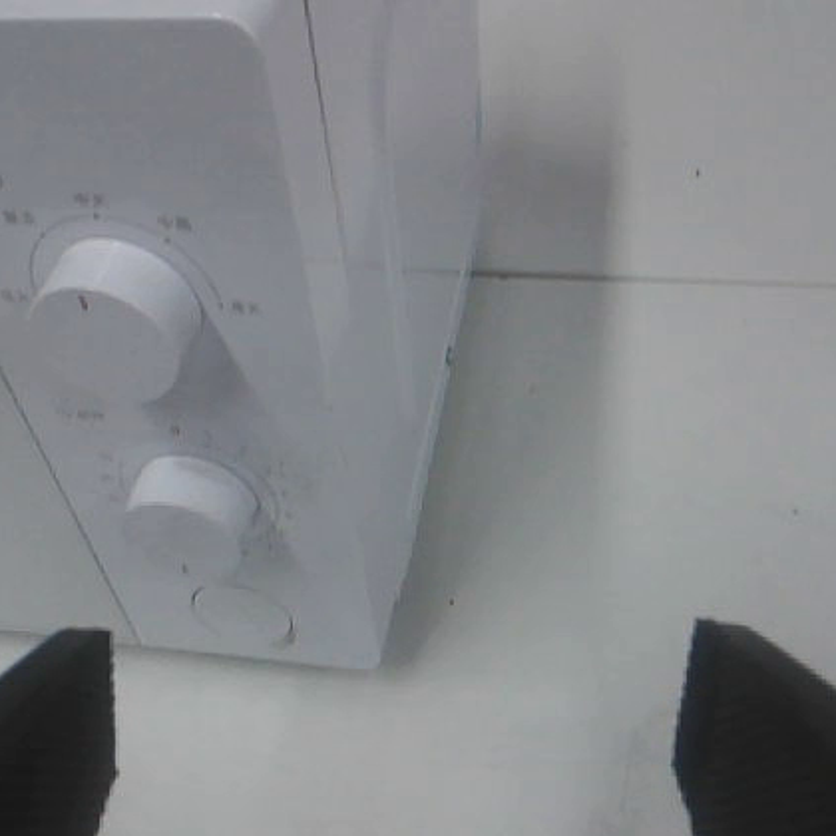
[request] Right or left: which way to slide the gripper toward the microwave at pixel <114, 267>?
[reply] Left
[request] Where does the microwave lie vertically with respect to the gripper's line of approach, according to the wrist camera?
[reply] Up by 2.6 centimeters
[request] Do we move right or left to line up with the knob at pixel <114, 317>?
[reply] Left
